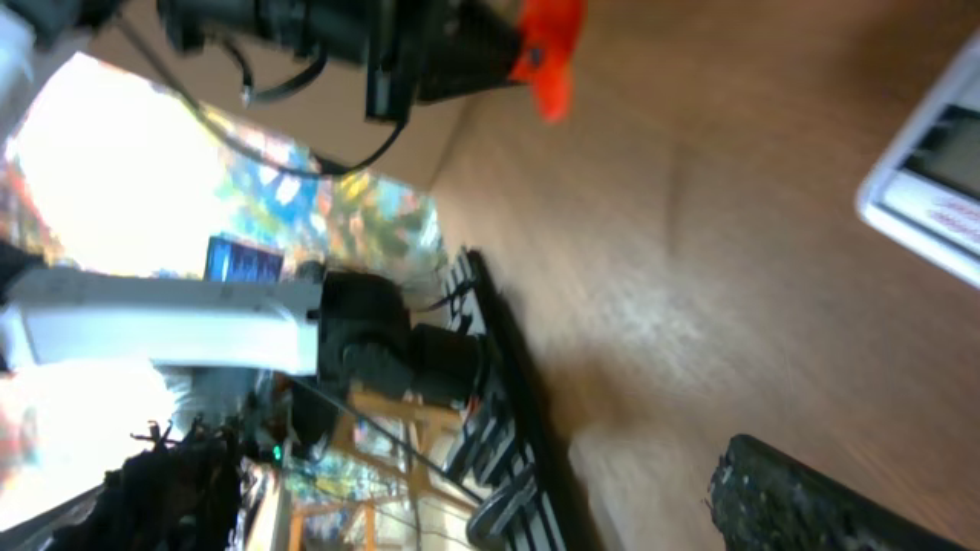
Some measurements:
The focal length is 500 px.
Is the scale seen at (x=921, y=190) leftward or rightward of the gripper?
right
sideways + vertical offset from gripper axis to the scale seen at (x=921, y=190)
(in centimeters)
15.3 right / 2.6 up
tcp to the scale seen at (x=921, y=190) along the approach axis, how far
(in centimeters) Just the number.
10.0
